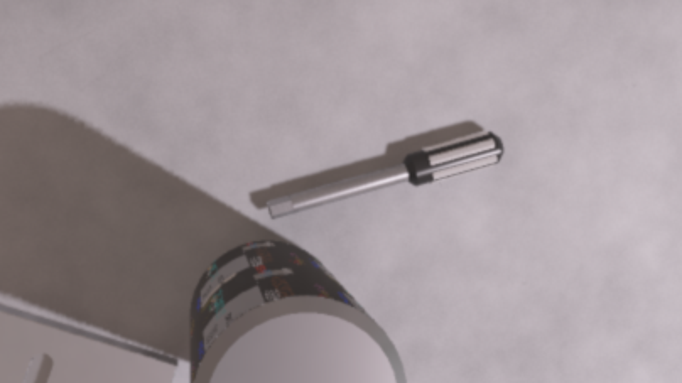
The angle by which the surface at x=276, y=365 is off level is 0°.
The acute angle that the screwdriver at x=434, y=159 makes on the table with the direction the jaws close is 14°.
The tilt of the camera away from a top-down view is 12°.
